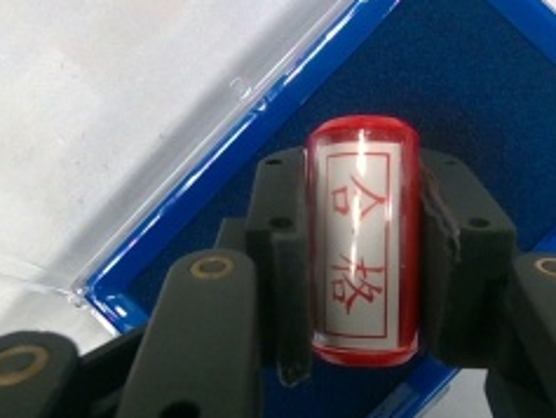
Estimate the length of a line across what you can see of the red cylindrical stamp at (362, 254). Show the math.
Physical size ~ 4.9 cm
Opposite edges: (362, 116), (362, 365)
Size in pixels = 365 - 116 = 249 px
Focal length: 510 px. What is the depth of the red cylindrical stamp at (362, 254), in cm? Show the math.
Depth = focal length * physical size / size in pixels = 510 * 4.9 / 249 = 10.0 cm
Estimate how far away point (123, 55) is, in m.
0.14
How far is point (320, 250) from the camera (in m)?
0.10
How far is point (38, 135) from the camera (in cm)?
14.7
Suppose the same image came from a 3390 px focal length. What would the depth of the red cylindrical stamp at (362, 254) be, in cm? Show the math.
Depth = focal length * physical size / size in pixels = 3390 * 4.9 / 249 = 66.7 cm
